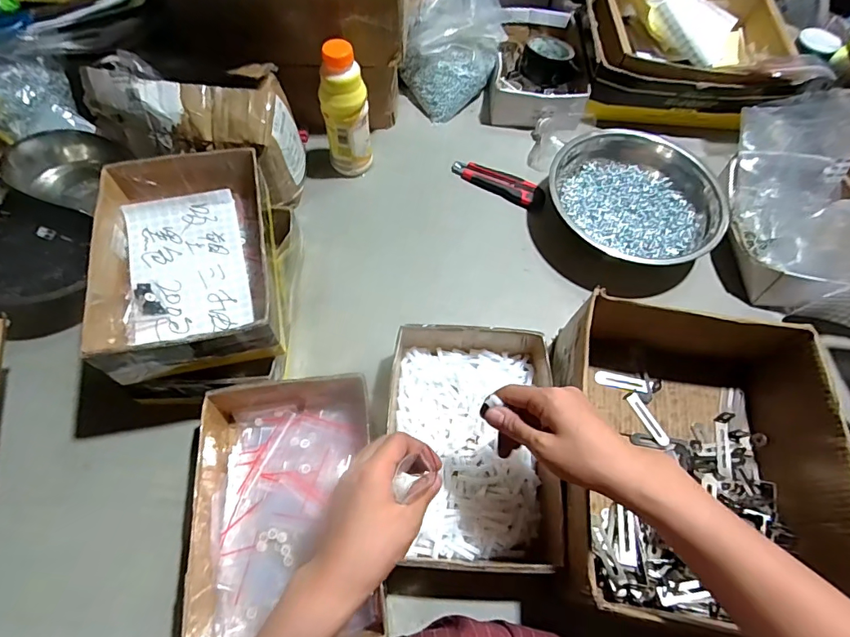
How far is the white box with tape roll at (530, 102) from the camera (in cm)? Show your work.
Edge pixels: (533, 7), (533, 129)
Real size across the line of sight ≈ 21.6 cm
Apparent size = 129 - 7 = 122 px
Focal length ≈ 460 px
Distance from the camera = focal length * real size / apparent size = 460 * 21.6 / 122 = 81.4 cm
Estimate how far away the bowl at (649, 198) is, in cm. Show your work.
Edge pixels: (551, 197), (726, 198)
Real size across the line of sight ≈ 25.8 cm
Apparent size = sqrt((726 - 551)^2 + (198 - 197)^2) = 175 px
Distance from the camera = focal length * real size / apparent size = 460 * 25.8 / 175 = 67.8 cm
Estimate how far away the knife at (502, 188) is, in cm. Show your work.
Edge pixels: (454, 163), (540, 201)
Real size across the line of sight ≈ 15.1 cm
Apparent size = sqrt((540 - 454)^2 + (201 - 163)^2) = 94 px
Distance from the camera = focal length * real size / apparent size = 460 * 15.1 / 94 = 73.9 cm
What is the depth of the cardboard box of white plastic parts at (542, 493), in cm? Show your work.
Edge pixels: (477, 326), (479, 572)
Real size across the line of sight ≈ 27.3 cm
Apparent size = sqrt((479 - 477)^2 + (572 - 326)^2) = 246 px
Distance from the camera = focal length * real size / apparent size = 460 * 27.3 / 246 = 51.0 cm
